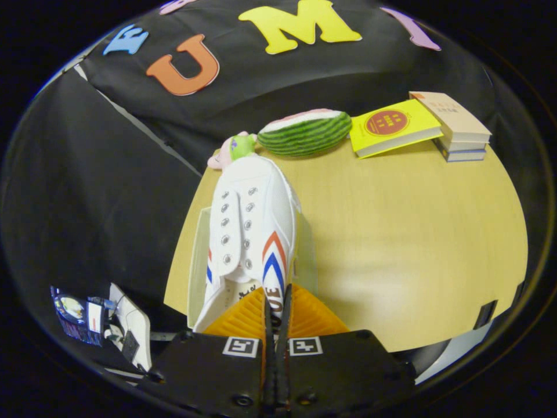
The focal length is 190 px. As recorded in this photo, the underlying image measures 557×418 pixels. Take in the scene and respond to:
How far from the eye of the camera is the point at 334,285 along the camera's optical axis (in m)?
0.340

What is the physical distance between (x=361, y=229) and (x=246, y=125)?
0.670 meters

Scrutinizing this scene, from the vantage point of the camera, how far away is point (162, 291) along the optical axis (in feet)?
3.123

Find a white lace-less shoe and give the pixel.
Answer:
(254, 220)

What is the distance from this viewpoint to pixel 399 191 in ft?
1.283

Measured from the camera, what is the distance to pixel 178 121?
70.4cm

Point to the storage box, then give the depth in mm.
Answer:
[197,261], 306 mm

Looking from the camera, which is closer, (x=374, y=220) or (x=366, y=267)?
(x=366, y=267)

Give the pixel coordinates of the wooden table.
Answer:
(422, 232)

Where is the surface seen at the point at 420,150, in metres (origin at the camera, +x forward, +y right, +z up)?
(0.421, 0.437, 0.208)

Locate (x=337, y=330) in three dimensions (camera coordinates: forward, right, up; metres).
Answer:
(0.071, 0.030, -0.071)

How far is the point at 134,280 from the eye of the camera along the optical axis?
798mm

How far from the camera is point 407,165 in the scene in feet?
1.372

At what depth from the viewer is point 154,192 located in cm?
89.7

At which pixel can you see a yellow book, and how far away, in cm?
(393, 125), 39.8 cm

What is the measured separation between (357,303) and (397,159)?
44.7 centimetres

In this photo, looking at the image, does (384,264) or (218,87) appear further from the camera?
(218,87)

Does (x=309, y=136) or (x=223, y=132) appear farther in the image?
(x=223, y=132)

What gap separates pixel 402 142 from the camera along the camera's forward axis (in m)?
0.390

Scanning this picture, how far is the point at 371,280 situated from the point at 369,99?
2.301 feet

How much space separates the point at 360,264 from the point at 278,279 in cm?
29.3

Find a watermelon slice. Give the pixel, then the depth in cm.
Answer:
(306, 132), 46.8 cm
